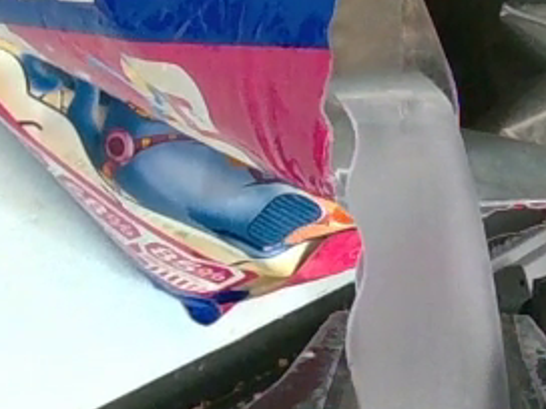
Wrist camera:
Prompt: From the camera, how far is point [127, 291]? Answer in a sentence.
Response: In camera coordinates, point [127, 291] has a depth of 45.9cm.

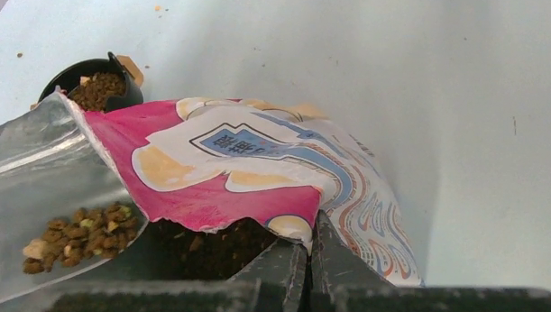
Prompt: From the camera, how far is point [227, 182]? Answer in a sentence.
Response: In camera coordinates, point [227, 182] has a depth of 14.7cm.

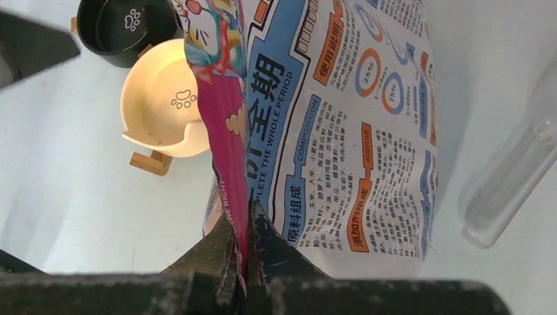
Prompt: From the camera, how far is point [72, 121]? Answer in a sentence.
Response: In camera coordinates, point [72, 121] has a depth of 49.2cm.

